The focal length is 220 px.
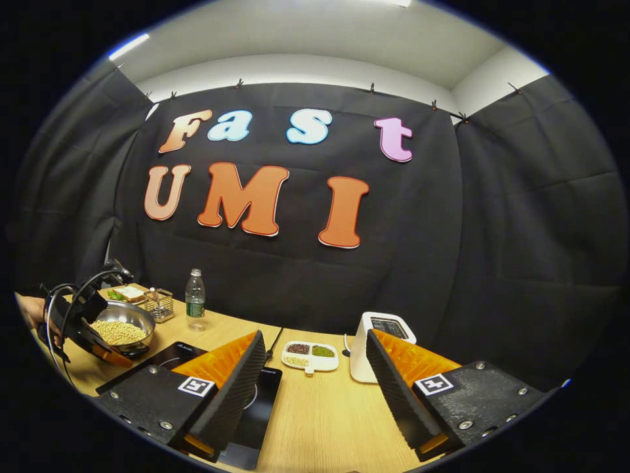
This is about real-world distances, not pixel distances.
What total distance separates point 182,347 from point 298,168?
29.85 inches

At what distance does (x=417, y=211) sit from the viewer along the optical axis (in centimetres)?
75.7

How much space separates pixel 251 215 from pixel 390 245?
0.531m

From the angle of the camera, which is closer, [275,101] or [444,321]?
[444,321]

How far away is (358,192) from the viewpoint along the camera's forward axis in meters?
0.765

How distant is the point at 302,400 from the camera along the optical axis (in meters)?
0.311

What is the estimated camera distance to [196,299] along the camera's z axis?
54.5 cm

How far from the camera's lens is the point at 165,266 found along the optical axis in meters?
0.780

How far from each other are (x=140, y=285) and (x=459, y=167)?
1647 mm

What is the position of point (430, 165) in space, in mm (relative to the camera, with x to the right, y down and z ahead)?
(494, -348, 766)

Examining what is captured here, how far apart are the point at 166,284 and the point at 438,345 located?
1.244 meters

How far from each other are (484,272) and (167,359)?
1.030 metres

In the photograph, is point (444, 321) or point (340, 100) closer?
point (444, 321)

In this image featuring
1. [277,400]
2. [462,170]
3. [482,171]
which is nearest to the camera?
[277,400]

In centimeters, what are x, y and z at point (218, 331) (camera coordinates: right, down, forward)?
(-32.3, 35.6, 59.1)

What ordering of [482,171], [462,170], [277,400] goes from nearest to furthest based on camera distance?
1. [277,400]
2. [482,171]
3. [462,170]

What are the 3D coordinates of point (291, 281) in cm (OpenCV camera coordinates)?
(-8.8, 19.2, 78.4)

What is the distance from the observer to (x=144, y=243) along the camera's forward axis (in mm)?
784

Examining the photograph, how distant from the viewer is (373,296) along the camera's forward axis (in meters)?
0.773

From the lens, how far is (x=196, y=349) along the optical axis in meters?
0.379

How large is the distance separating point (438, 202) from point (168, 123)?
1.474 meters

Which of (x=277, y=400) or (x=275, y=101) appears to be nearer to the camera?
(x=277, y=400)

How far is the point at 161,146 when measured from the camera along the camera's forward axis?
802mm
